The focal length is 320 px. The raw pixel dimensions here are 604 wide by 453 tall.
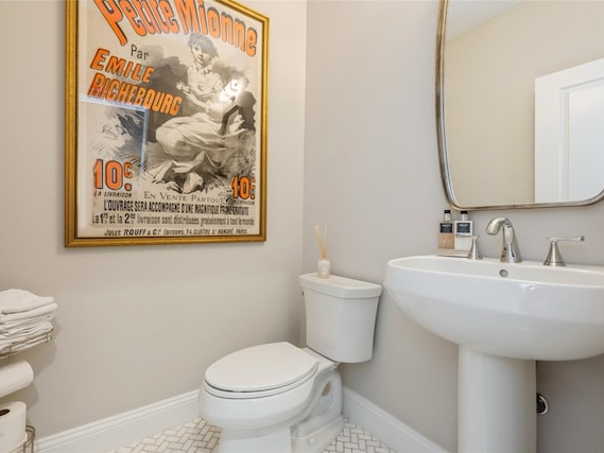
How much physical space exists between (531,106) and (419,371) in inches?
41.6

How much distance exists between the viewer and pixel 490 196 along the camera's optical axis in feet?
3.60

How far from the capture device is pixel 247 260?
1738 mm

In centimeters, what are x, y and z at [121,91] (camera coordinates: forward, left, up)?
(134, 76, 57)

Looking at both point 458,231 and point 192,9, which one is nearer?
point 458,231

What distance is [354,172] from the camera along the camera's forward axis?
1.59 m

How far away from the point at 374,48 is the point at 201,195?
1.09 meters

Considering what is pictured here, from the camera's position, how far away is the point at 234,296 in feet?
5.56

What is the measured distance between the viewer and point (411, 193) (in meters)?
1.34

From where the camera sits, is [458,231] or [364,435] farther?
[364,435]

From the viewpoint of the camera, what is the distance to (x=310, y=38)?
1.88 m

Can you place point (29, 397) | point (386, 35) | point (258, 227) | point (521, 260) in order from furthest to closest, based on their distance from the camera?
point (258, 227) > point (386, 35) > point (29, 397) > point (521, 260)

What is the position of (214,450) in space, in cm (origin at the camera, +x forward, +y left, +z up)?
(136, 37, -96)

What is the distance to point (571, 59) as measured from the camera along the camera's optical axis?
37.0 inches

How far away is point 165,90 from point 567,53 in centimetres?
150

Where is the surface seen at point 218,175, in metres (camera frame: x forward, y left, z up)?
(1.60, 0.42, 0.26)

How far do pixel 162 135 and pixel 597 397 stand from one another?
1.79 metres

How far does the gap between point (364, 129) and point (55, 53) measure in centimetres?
131

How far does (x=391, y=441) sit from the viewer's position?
139 cm

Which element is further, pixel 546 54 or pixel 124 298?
pixel 124 298

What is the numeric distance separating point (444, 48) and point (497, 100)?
0.97 ft

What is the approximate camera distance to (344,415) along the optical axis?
5.31 ft

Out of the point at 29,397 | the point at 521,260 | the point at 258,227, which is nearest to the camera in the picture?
the point at 521,260
